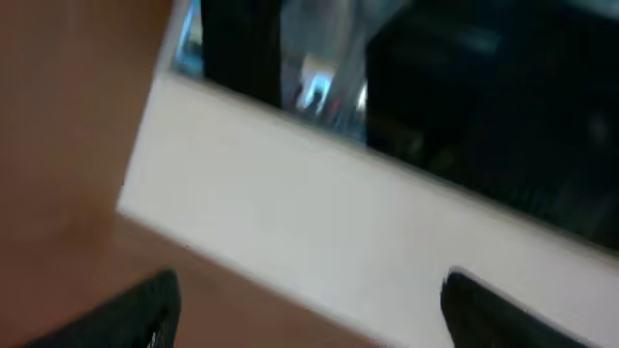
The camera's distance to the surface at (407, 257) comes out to 68.8 cm.
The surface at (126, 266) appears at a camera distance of 61.8 cm.
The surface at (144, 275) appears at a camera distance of 61.1 cm.
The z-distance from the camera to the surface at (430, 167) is 69.4 cm.
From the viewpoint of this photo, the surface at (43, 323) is 44.8 cm away.
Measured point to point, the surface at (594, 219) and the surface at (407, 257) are 39.2 cm apart.
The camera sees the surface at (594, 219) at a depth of 64.9 cm.
